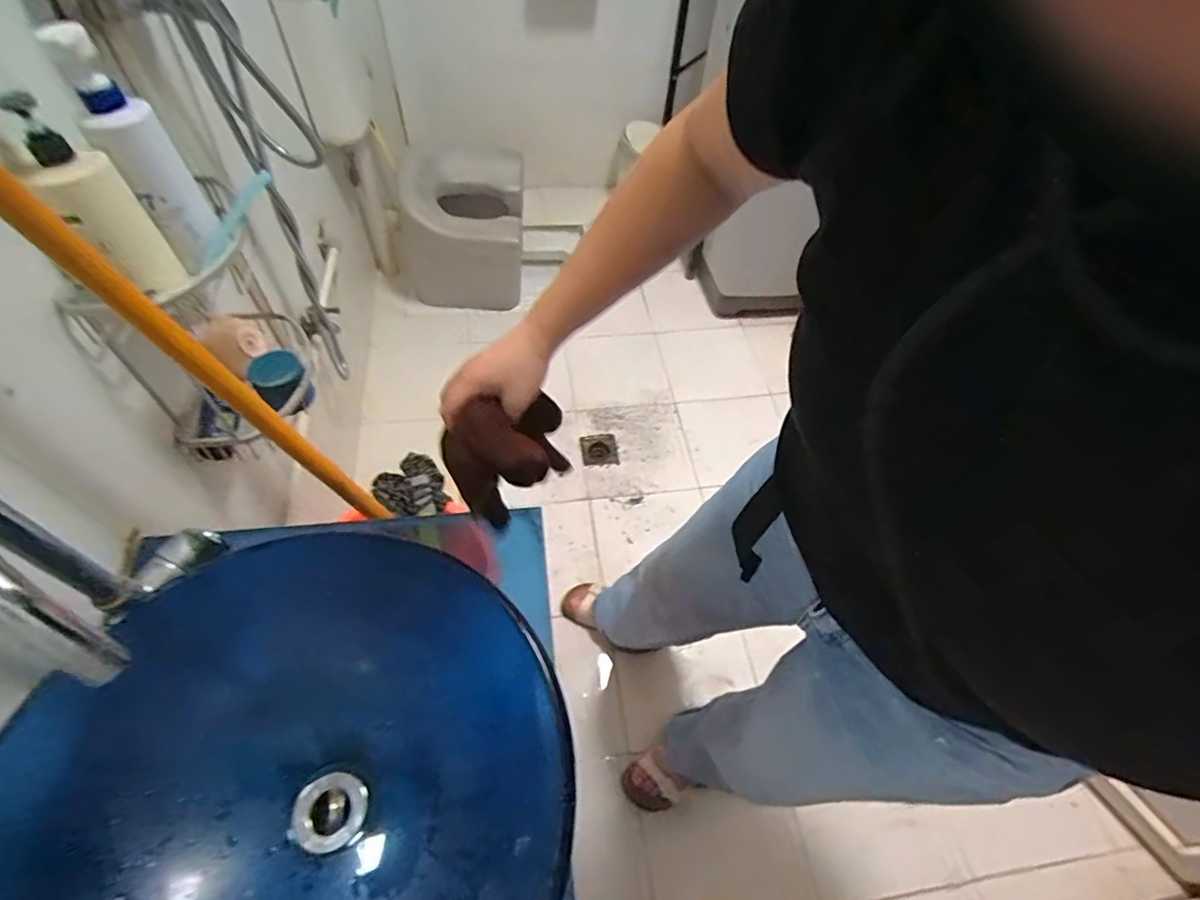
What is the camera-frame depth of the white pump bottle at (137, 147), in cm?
56.6
